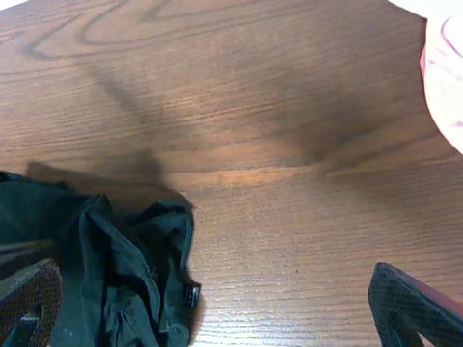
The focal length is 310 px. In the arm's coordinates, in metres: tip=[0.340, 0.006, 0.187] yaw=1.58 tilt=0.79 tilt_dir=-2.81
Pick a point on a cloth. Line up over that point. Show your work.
Cloth: at (122, 252)
Where the gripper would land: (283, 278)
Gap right in the picture ≈ -0.130 m
Gap up in the picture ≈ 0.020 m
Picture right, in the arm's axes = (cos(yaw), sin(yaw)) = (cos(1.58), sin(1.58)) = (-0.009, 1.000)
Picture up, in the arm's axes = (-sin(yaw), cos(yaw)) = (-1.000, -0.009)
Move = gap right × picture right + gap up × picture up = -0.130 × (-0.009, 1.000) + 0.020 × (-1.000, -0.009) = (-0.019, -0.130) m
Target = tip + move = (0.340, 0.006) + (-0.019, -0.130) = (0.321, -0.124) m
Length of the move = √((-0.019)² + (-0.130)²) = 0.131 m
Lined up before the move (within 0.02 m)? 0.131 ≥ 0.02, so no
